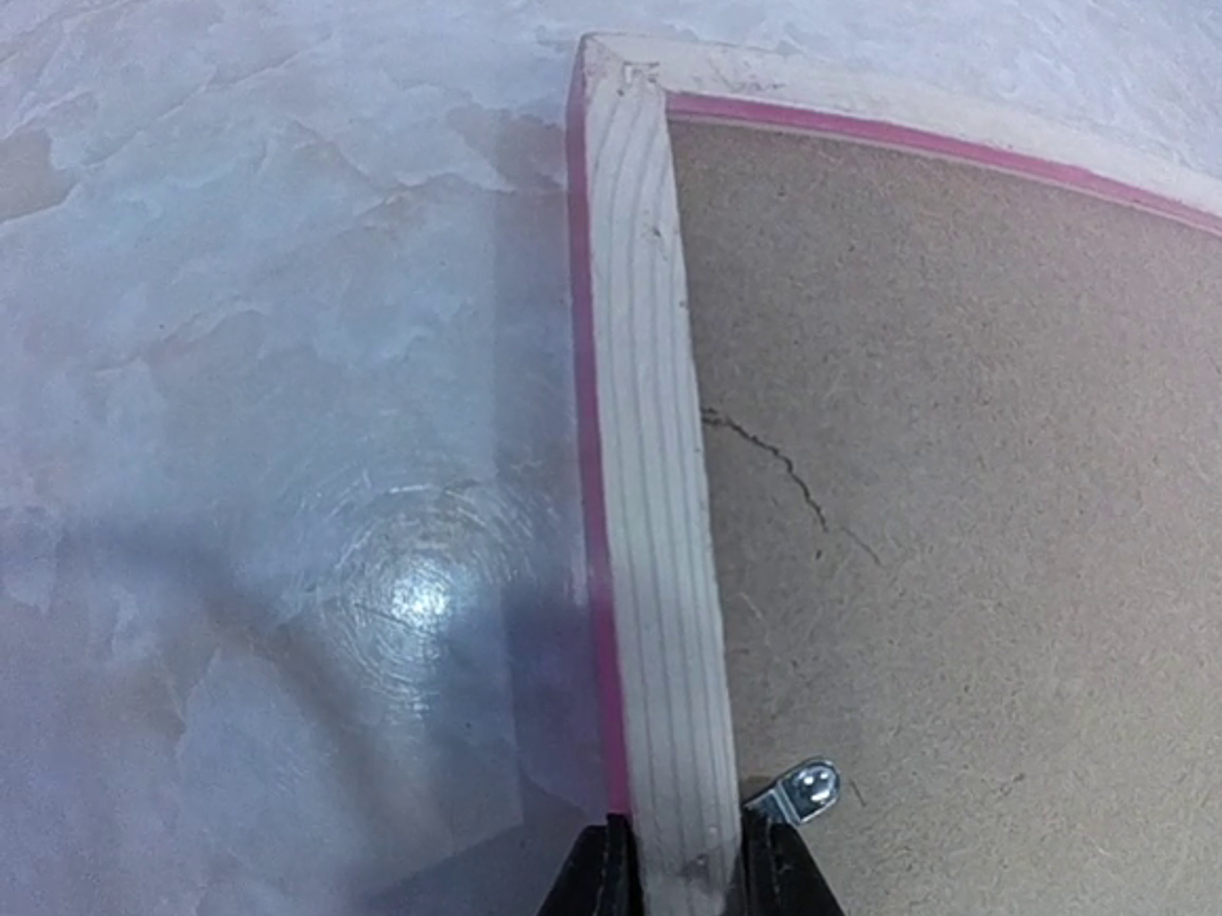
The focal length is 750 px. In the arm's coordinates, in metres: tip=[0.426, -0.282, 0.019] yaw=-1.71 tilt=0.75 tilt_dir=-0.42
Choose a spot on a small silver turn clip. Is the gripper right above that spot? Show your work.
Small silver turn clip: at (796, 790)
Spot straight below the gripper: (686, 855)
Offset right in the image ~ 0.018 m
Offset up in the image ~ 0.008 m
Image right, in the arm's axes = (cos(yaw), sin(yaw)) = (cos(-1.71), sin(-1.71)) = (-0.139, -0.990)
Image up, in the arm's axes = (-sin(yaw), cos(yaw)) = (0.990, -0.139)
Move = offset right * image right + offset up * image up = 0.018 * (-0.139, -0.990) + 0.008 * (0.990, -0.139) = (0.005, -0.019) m
New position = tip + move = (0.426, -0.282) + (0.005, -0.019) = (0.431, -0.301) m
Distance to move = sqrt(0.005**2 + (-0.019)**2) = 0.01965 m
Lined up (within 0.02 m)? 0.01965 < 0.02, so yes
